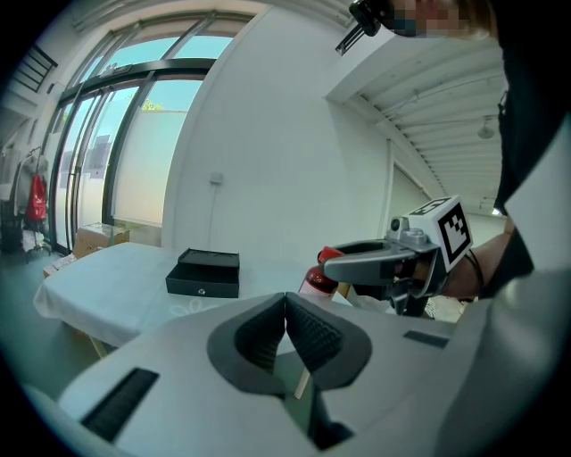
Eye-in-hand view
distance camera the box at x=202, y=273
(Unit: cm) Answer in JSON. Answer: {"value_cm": 46.9}
